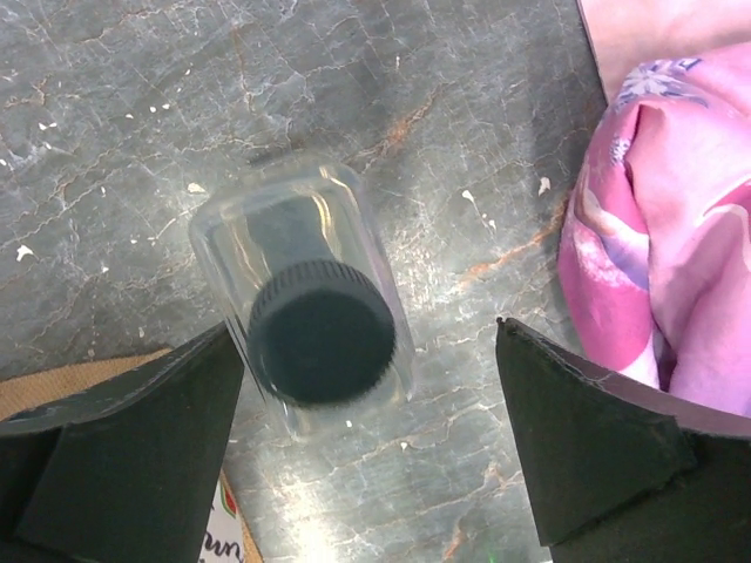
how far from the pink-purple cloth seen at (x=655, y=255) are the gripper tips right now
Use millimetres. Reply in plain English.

From the end effector fingertips to the pink-purple cloth it is 174 millimetres.

